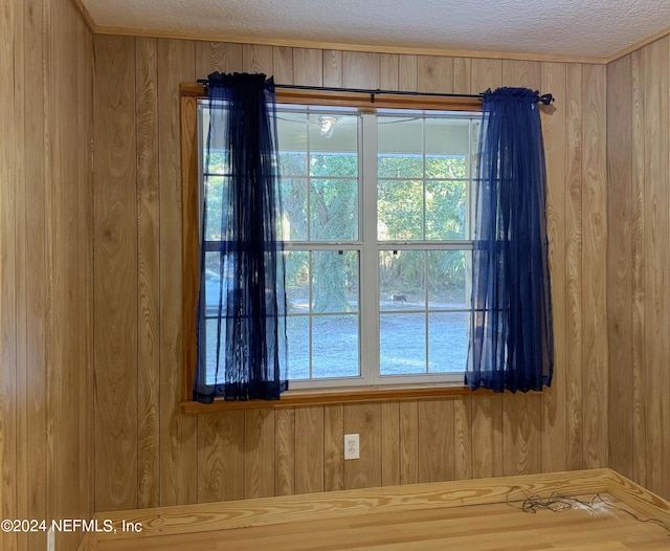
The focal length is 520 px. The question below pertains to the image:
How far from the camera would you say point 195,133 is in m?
2.67

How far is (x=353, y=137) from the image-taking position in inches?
113

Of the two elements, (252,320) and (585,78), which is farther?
(585,78)

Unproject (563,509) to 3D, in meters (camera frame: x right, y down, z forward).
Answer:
(1.24, 1.27, 2.85)

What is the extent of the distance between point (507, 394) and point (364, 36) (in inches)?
83.4

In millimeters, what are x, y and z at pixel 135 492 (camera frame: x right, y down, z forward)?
(-1009, 1099, 2648)

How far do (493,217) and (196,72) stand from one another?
1.73 meters

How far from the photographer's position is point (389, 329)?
2.94 metres

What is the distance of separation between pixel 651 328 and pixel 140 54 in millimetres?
3014

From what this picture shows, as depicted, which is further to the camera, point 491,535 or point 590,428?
point 590,428

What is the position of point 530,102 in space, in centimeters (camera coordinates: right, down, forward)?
(107, -95, 288)

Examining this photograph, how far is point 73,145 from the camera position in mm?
2266

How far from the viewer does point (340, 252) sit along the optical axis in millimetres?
2877

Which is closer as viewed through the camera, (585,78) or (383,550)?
(383,550)

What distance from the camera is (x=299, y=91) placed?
274 cm

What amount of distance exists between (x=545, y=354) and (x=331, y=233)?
1364 mm

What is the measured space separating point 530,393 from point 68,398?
2412 millimetres

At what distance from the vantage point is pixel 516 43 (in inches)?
111

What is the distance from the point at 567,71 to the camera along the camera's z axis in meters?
3.04

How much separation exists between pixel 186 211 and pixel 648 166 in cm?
245

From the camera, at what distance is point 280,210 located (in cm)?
264
